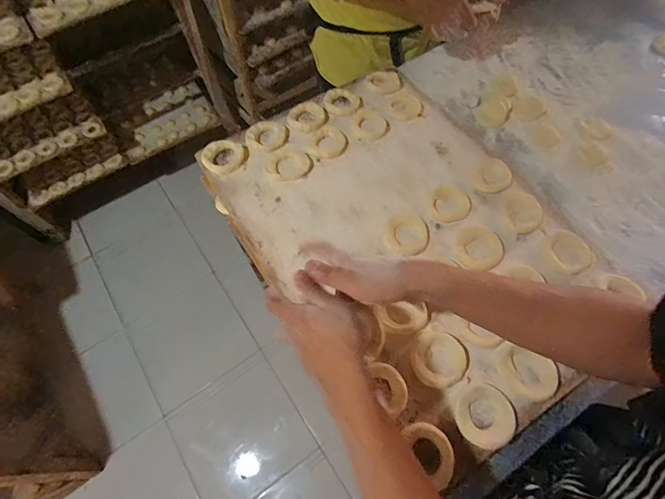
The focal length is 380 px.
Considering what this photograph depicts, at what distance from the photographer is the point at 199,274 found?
188.3 centimetres

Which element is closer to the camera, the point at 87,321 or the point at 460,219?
the point at 460,219

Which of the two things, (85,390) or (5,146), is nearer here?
(5,146)

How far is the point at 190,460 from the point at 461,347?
123.8cm

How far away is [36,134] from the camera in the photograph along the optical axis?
1396 mm

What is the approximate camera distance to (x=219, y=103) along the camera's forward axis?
1.674 meters

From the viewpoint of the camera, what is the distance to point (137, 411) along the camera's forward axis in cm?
158.3

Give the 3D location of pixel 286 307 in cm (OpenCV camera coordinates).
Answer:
(-5.1, 6.5, 42.0)

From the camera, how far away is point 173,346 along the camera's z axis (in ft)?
5.777

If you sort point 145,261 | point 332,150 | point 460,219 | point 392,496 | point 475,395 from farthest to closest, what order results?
point 145,261, point 332,150, point 460,219, point 475,395, point 392,496

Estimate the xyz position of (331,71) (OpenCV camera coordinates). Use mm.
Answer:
(-3, -417, 878)

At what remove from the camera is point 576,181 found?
0.625 meters

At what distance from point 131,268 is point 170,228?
10.29 inches

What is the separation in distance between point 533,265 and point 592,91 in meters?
0.443

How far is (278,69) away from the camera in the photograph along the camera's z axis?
1.642m

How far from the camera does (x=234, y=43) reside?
146.1cm

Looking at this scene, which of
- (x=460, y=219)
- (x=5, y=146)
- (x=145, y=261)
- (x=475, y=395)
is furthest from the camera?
(x=145, y=261)

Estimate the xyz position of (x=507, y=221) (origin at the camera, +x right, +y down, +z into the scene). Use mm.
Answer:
(264, -42, 563)

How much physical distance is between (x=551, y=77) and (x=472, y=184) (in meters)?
0.352

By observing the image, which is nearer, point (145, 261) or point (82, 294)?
point (82, 294)

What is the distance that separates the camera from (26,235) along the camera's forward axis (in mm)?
1544

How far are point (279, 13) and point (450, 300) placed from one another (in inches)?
59.37

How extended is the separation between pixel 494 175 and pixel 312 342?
41.5cm
